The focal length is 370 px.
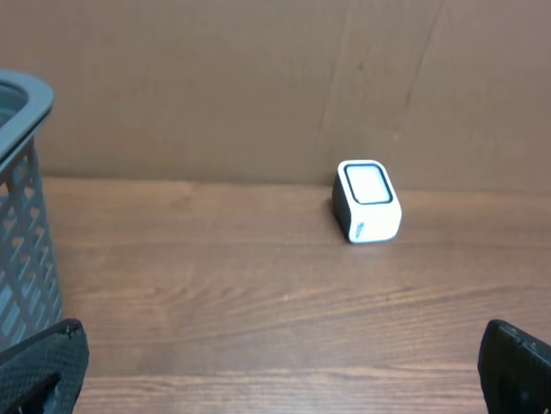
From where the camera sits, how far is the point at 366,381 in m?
0.44

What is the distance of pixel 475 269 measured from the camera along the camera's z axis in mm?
602

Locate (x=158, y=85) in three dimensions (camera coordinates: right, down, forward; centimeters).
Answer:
(-19.1, -19.8, 61.0)

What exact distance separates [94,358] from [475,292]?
0.53 meters

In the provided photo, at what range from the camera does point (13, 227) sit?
0.29 m

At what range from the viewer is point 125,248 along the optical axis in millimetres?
556

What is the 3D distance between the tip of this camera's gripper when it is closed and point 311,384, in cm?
37.4

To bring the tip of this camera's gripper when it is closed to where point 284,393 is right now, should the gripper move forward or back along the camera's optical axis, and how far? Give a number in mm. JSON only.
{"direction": "forward", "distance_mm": 319}

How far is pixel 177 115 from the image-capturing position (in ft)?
2.11

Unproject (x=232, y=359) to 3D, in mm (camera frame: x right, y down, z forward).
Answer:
(-51, 180, 439)

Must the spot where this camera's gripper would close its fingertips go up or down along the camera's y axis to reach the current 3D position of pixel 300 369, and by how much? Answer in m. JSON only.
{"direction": "down", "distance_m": 0.158}

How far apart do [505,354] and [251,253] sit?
505 millimetres

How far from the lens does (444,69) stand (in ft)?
2.04

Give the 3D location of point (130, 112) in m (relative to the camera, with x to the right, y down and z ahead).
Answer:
(-0.247, -0.161, 0.634)

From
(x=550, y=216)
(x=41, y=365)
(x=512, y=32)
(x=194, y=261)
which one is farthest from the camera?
(x=550, y=216)

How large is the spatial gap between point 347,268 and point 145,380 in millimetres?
317

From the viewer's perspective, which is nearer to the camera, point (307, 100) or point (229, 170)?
point (307, 100)

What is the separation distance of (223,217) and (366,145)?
0.30 m

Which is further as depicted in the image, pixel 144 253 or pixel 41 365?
pixel 144 253

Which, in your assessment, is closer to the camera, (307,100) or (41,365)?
(41,365)

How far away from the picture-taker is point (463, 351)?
48.0cm

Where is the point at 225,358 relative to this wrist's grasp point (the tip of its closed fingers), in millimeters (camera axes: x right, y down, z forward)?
(-58, 144, 344)

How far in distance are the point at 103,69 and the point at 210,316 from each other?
42.0cm

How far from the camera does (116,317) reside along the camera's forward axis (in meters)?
0.47

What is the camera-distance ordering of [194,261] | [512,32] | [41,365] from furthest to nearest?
[512,32] → [194,261] → [41,365]

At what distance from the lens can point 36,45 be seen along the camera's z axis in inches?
22.12

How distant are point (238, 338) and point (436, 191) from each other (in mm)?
529
